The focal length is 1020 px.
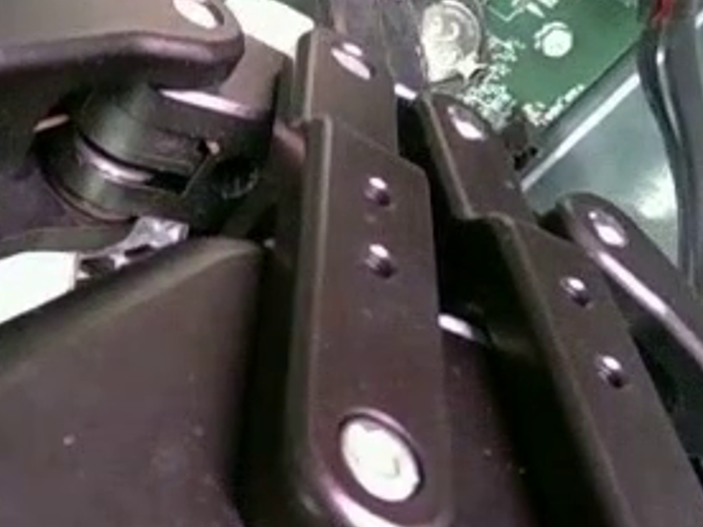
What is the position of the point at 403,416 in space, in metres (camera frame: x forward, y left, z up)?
(0.068, -0.003, -0.010)

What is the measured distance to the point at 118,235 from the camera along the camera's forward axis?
109mm

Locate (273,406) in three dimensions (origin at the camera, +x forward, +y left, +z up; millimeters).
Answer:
(65, 5, -9)

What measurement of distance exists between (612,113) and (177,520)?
20.1 cm

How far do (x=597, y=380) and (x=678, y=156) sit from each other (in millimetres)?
111

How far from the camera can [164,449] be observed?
6.3 centimetres

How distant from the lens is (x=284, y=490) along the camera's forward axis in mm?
60

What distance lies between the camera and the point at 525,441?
0.275 feet

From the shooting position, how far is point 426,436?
0.223ft

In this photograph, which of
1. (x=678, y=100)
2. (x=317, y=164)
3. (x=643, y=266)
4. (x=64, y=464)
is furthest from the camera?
(x=678, y=100)

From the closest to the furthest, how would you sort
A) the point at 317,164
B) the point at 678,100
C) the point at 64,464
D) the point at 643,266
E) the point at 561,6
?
the point at 64,464
the point at 317,164
the point at 643,266
the point at 678,100
the point at 561,6

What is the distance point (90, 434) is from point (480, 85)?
0.20 metres

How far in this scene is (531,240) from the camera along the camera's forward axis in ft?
0.33

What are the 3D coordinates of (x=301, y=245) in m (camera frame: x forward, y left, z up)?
(0.080, 0.004, 0.001)

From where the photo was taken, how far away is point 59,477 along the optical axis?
0.06m

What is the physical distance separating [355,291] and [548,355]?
1.9 cm

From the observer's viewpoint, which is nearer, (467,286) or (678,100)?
(467,286)

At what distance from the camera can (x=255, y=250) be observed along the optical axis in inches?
3.37

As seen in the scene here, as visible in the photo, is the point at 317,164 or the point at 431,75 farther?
the point at 431,75

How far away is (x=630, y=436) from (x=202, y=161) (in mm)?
53

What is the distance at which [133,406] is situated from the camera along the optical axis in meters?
0.06

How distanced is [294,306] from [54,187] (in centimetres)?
4.2
